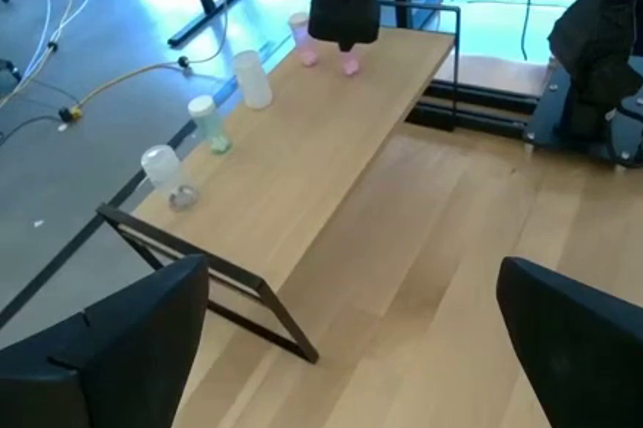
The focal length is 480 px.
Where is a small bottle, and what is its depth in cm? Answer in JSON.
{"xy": [203, 109], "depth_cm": 47.7}
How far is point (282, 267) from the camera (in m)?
0.400
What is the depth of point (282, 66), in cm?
61.1
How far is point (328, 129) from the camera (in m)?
0.508
